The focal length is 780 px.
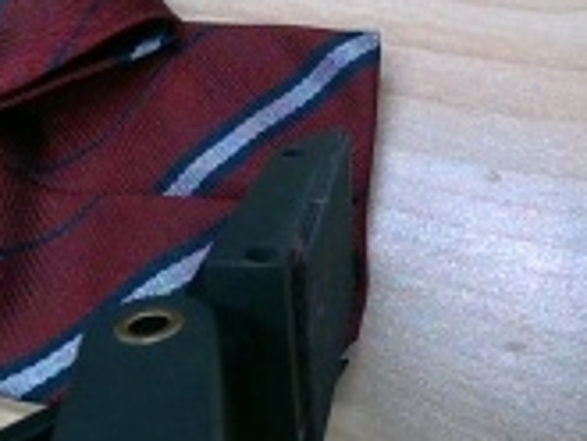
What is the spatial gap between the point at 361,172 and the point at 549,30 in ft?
0.137

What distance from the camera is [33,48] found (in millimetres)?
135

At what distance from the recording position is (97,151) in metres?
0.132

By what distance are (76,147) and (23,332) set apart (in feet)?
0.121

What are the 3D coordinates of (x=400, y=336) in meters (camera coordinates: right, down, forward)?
(0.015, 0.016, 0.109)

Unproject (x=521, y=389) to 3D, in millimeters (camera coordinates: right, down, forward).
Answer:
(31, 23, 103)

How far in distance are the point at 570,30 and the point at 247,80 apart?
5.5cm

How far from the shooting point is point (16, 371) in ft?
0.343

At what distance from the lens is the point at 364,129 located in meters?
0.122

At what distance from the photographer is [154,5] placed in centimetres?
13.6

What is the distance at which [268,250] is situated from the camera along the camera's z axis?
73 mm

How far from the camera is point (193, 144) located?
123 mm

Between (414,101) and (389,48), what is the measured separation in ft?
0.038

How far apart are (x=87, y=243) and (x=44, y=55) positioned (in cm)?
4.2

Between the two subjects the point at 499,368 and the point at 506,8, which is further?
the point at 506,8

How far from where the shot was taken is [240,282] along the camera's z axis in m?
0.072

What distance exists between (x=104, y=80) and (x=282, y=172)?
59mm

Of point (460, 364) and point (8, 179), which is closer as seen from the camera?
point (460, 364)

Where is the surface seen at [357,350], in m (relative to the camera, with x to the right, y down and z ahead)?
(0.009, 0.018, 0.110)

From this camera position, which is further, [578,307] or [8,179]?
[8,179]

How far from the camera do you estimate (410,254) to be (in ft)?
0.374
